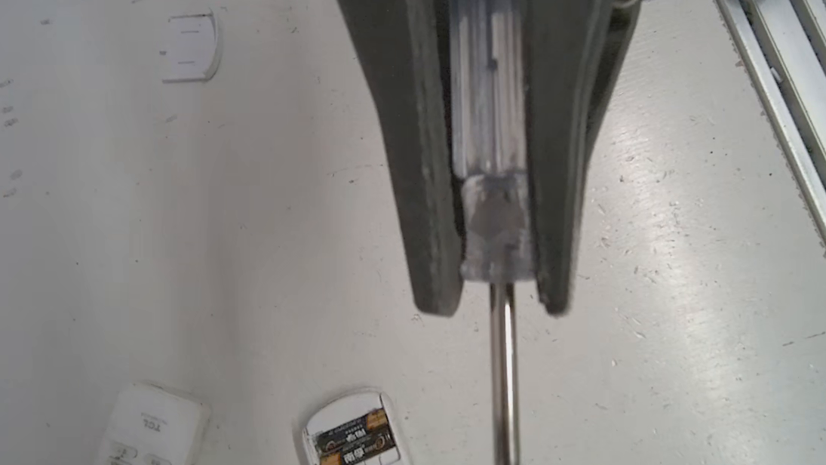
A hand reaching in from which edge of the photo is less likely to knock the small white cover @ (186,48), right or left? Right.
In a left-to-right scan of the image, is the small white cover @ (186,48) met after or before the midpoint? Before.
